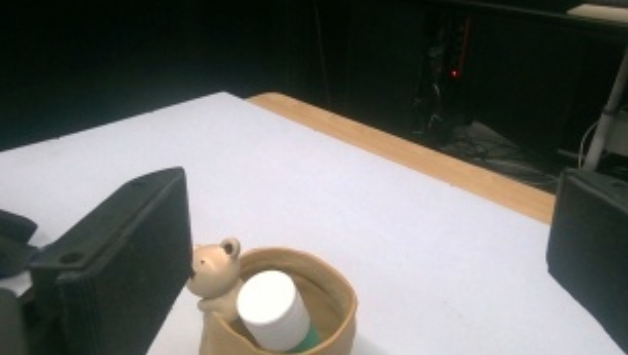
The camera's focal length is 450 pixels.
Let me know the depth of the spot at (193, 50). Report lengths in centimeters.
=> Around 137.0 cm.
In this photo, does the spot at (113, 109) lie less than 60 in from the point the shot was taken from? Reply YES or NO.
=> YES.
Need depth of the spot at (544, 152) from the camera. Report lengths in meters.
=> Around 1.764 m.
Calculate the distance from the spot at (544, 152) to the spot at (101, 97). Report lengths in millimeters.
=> Around 1604 mm.
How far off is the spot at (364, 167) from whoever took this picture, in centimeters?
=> Around 50.8 cm.
